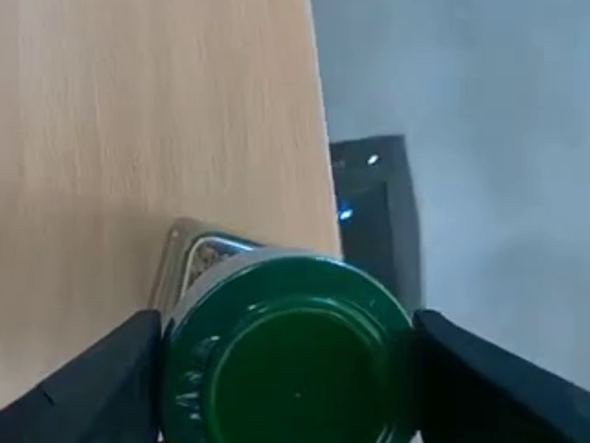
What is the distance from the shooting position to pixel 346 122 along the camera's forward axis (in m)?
1.261

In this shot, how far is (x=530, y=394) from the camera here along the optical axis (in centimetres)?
7.5

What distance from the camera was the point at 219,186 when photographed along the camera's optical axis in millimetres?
202

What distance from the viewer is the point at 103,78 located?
0.606ft

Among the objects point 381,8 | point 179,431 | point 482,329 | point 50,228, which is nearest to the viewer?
point 179,431

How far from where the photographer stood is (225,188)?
203mm

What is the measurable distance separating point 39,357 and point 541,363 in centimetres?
152.9

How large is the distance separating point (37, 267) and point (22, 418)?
0.418ft

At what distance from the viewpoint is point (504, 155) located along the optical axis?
4.679ft

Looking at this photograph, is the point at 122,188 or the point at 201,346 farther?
the point at 122,188

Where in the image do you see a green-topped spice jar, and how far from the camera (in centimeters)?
[287,383], 9.4 centimeters

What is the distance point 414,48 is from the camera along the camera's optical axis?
131.5cm

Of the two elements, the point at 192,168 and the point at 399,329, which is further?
the point at 192,168

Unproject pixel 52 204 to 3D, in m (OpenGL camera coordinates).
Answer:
(-0.076, 0.005, -0.180)

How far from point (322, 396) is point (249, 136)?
0.126 meters

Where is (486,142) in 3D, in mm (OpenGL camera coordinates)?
(427, 178, -1405)

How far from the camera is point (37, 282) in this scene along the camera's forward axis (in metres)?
0.180

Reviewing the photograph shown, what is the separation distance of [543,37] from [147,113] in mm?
1452
